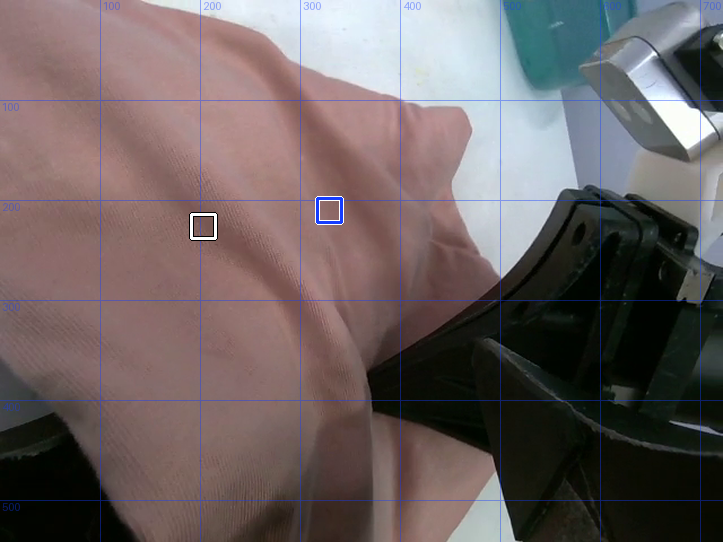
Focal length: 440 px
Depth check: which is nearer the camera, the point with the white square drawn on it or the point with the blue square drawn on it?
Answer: The point with the white square drawn on it
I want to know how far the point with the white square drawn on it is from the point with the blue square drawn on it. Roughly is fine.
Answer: About 3 inches
